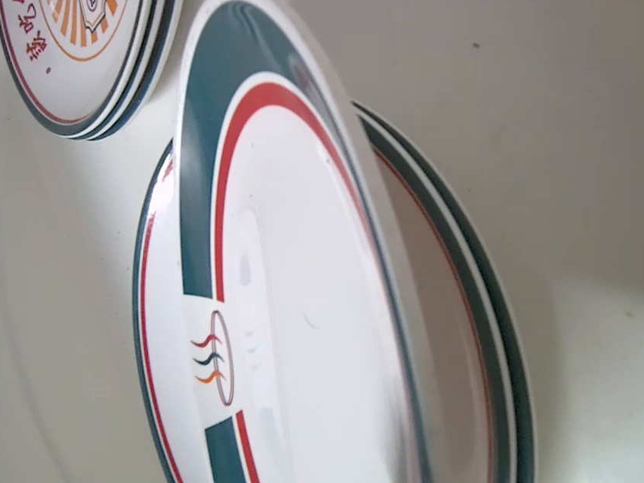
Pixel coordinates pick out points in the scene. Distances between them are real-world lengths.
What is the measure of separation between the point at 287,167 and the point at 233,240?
0.04 meters

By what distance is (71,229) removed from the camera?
0.34 metres

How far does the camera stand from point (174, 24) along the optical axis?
0.689 feet

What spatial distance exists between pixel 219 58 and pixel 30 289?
218mm

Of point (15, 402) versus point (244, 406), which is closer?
point (244, 406)

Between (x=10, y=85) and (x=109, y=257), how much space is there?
13.7 cm

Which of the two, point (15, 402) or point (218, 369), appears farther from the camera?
point (15, 402)

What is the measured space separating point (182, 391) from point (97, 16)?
16.6 cm

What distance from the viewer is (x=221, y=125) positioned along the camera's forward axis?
0.544 feet

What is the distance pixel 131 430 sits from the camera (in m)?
0.29

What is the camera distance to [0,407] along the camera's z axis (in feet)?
0.92

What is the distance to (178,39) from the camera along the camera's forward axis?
0.23 m

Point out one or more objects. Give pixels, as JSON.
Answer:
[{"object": "teal-and-red ringed plate", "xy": [295, 283]}]

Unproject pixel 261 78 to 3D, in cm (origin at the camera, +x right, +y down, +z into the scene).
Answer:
(-1.5, -4.1, 14.1)

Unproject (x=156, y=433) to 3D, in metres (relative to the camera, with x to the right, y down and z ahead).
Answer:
(-0.069, 0.077, 0.241)

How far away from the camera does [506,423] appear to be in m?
0.12

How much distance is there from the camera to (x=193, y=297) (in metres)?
0.21
